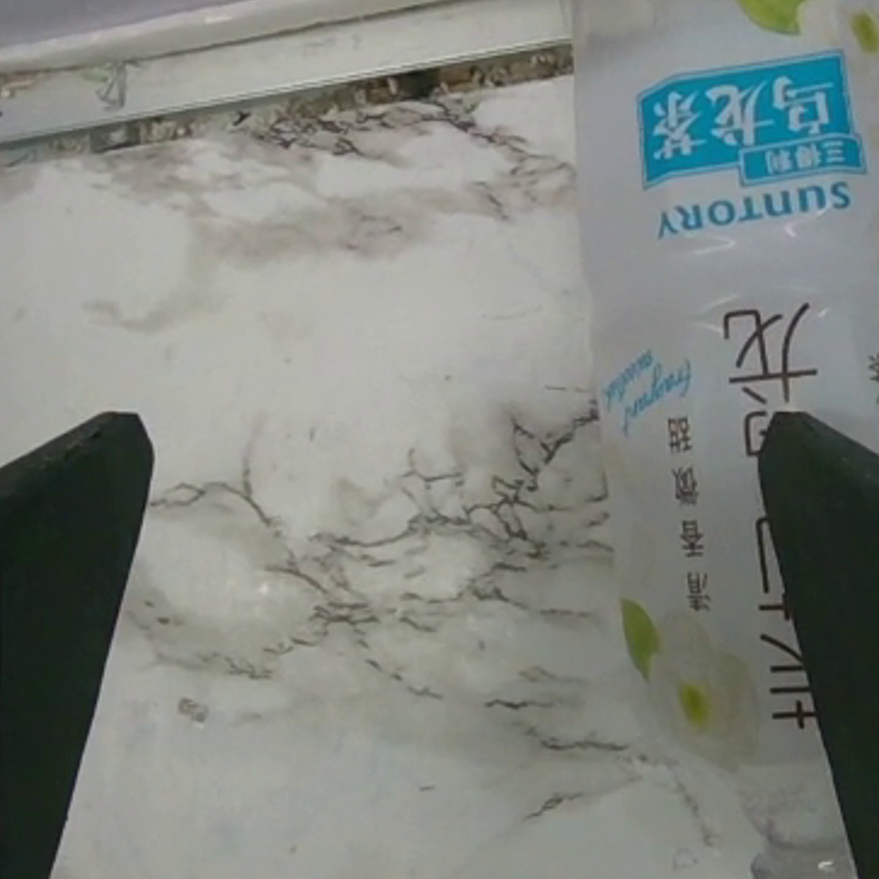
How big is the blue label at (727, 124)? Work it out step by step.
True span: about 3.2 cm
Endpoints: (641, 133), (851, 112)
Apparent span = sqrt((851 - 641)^2 + (133 - 112)^2) = 211 px
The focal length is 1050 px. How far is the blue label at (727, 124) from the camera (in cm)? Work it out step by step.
Depth = focal length * true span / apparent span = 1050 * 3.2 / 211 = 15.9 cm
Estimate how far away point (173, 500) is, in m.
0.250
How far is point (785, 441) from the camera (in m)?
0.141
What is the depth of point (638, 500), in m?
0.166
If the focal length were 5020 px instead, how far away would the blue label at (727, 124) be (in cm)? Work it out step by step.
Depth = focal length * true span / apparent span = 5020 * 3.2 / 211 = 76.1 cm
